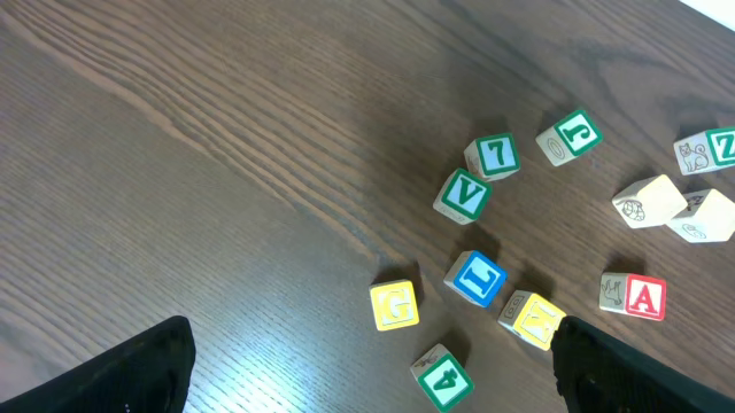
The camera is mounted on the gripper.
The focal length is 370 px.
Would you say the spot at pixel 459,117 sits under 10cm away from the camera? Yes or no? no
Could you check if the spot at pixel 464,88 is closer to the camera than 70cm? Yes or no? yes
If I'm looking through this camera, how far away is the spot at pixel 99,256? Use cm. Somewhere near 28.8cm.
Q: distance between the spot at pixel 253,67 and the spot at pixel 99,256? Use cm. 19.5cm
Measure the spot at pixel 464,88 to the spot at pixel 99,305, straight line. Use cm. I'd say 34.1cm.
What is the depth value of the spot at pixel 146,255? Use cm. I'd say 29.0cm.
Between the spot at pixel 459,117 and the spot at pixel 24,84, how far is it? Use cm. 36.4cm or so.
